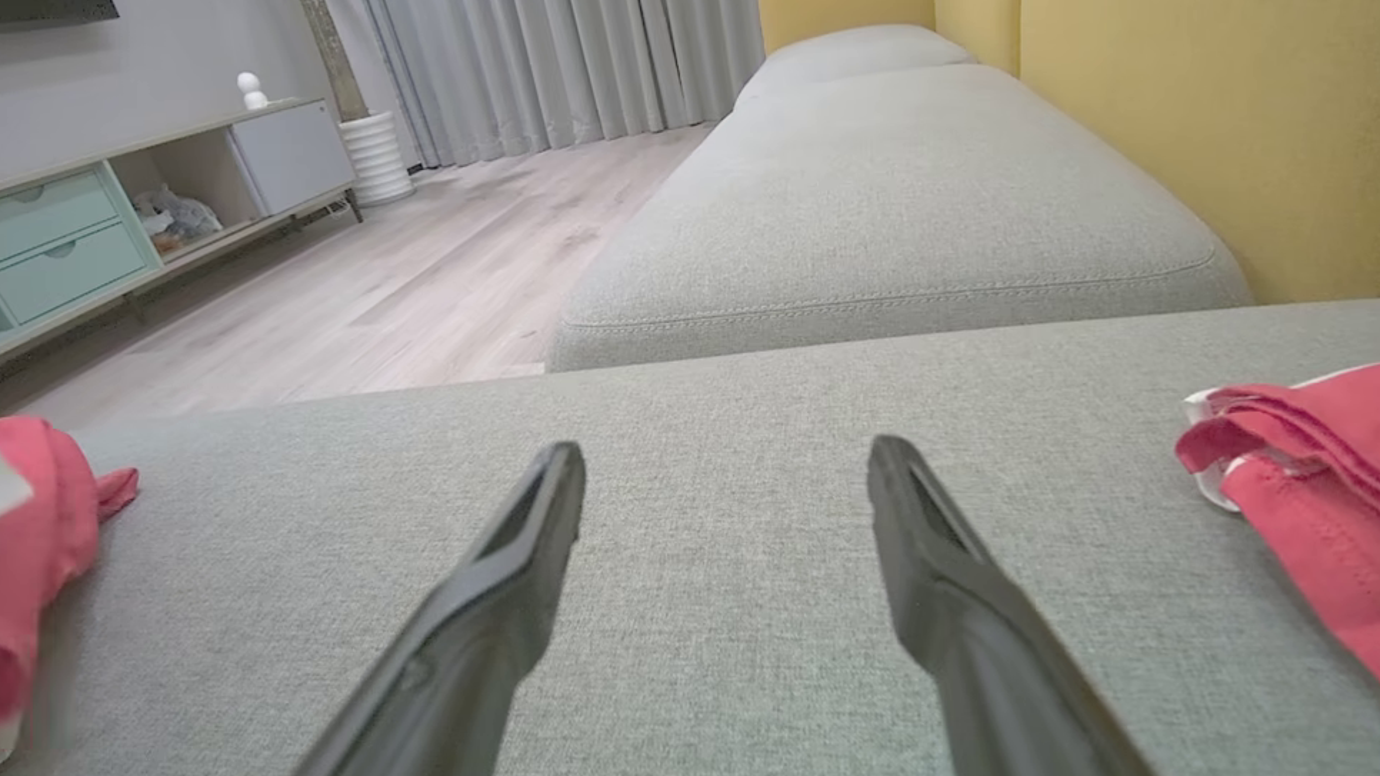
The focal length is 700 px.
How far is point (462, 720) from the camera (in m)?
0.067
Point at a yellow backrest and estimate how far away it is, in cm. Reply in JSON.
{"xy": [1300, 50], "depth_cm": 48.0}
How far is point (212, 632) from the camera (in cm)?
24.8
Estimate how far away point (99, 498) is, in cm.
33.4
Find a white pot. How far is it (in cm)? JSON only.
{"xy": [382, 155], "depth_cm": 297.3}
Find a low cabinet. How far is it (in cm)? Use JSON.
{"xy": [16, 233], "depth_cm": 165.1}
